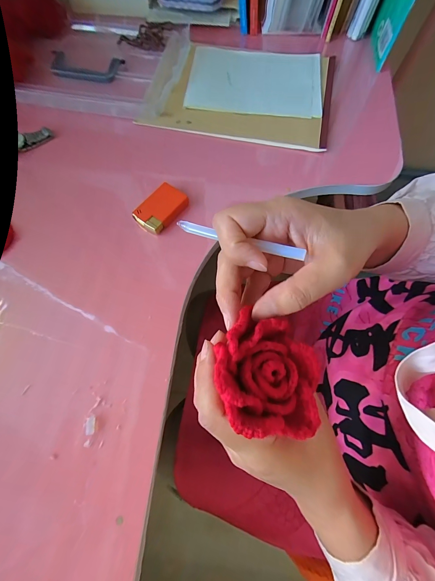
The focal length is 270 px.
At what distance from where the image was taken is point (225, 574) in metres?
0.83

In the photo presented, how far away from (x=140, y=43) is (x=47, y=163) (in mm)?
466

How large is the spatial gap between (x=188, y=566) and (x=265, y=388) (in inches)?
40.22

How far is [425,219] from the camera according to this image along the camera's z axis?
23.7cm

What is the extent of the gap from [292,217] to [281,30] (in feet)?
1.51

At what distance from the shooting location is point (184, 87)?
396 mm

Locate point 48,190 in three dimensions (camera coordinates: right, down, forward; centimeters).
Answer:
(-49.7, -29.3, 80.4)

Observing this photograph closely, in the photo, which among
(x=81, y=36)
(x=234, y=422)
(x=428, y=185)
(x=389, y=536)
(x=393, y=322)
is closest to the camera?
(x=234, y=422)

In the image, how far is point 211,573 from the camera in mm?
825

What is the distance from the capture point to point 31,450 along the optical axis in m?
0.66

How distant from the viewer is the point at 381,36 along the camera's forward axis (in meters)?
0.39

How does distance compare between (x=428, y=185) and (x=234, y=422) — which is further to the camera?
(x=428, y=185)

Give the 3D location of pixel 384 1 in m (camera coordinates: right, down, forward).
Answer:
(0.235, -0.405, 0.384)

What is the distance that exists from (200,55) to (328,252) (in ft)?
1.30

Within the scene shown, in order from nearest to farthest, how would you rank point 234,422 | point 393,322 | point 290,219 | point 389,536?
point 234,422, point 290,219, point 389,536, point 393,322

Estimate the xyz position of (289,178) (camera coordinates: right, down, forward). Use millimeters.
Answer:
(180, -276, 678)

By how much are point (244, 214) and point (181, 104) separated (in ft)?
1.01

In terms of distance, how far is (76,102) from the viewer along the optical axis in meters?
0.37

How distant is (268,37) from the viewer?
1.465ft

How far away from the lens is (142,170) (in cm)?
77.9

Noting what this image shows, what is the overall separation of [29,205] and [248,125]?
739 millimetres

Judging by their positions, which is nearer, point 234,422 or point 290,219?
point 234,422
